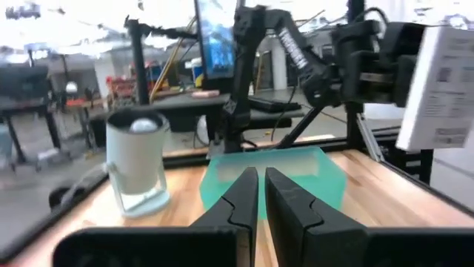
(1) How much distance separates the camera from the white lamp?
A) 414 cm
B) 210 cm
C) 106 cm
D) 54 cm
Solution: D) 54 cm
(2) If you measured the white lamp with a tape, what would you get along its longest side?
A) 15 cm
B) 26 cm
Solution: B) 26 cm
